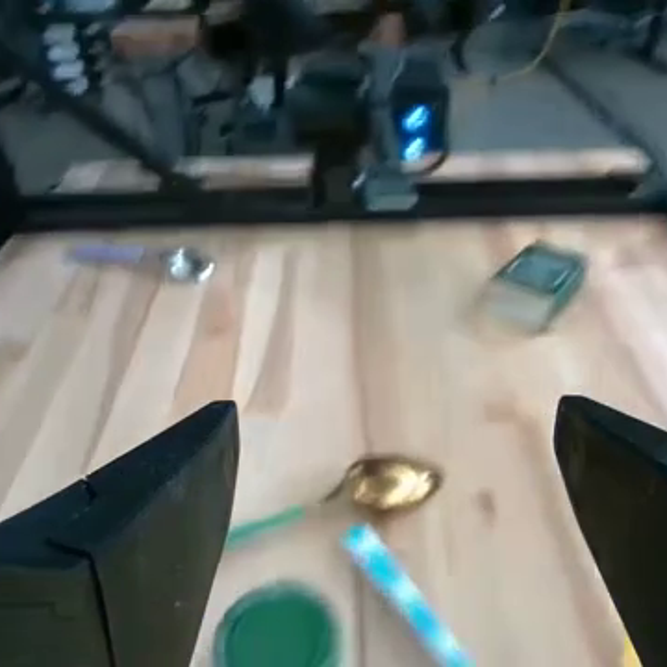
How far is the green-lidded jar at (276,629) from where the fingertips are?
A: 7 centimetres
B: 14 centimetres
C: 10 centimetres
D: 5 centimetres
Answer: B
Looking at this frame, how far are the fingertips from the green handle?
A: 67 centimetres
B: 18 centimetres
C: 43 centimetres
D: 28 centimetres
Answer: D
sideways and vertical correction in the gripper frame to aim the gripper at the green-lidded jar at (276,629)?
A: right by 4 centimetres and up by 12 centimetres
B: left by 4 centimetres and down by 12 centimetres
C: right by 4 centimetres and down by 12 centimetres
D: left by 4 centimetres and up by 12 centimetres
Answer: B
